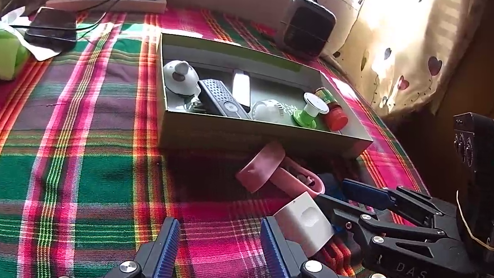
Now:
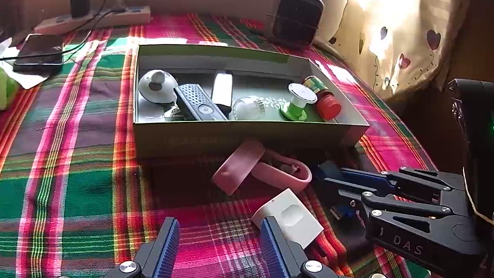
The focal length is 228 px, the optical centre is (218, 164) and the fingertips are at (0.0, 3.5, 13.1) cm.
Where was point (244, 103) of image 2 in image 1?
[266, 105]
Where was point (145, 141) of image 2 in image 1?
[171, 130]
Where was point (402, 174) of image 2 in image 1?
[400, 193]
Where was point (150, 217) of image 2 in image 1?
[174, 209]
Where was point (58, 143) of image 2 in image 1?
[71, 122]
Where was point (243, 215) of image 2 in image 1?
[263, 213]
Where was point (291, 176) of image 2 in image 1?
[302, 183]
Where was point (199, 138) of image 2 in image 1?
[224, 134]
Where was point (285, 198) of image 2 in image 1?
[305, 200]
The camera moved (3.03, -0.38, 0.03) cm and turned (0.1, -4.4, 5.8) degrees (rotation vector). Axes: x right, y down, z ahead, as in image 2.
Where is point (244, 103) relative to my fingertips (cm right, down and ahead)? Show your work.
Same point in image 1: (266, 105)
Lens distortion: small
Corrected for the turn = (266, 105) rotated by (-0.1, 4.4, -5.8) degrees = (278, 99)
Parallax in x = 278 - 244 = 34 px
Pixels from centre = 278 - 218 = 60 px
Depth = (focal length * move right - pixels from centre * move ahead) / parallax = (228 * 3.03 - 60 * 0.03) / 34 = (690.84 - 1.8) / 34 = 689.04 / 34 = 20.3 cm
Right of the camera: about 2.4 cm
Down from the camera: about -5.6 cm
Offset = (right, down, depth) - fingertips = (2.4, -5.6, 20.3) - (0.0, 3.5, 13.1) = (2.4, -9.1, 7.2) cm
Would the fingertips close on that exact spot? no
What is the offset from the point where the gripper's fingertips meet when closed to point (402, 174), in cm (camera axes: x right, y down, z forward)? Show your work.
Same point in image 1: (400, 193)
Lens distortion: too large to triangulate
Depth by eye: about 14.8 cm
Right of the camera: about 15.8 cm
Down from the camera: about 0.9 cm
Offset = (right, down, depth) - fingertips = (15.8, 0.9, 14.8) - (0.0, 3.5, 13.1) = (15.8, -2.6, 1.7) cm
Would the fingertips close on that exact spot? no
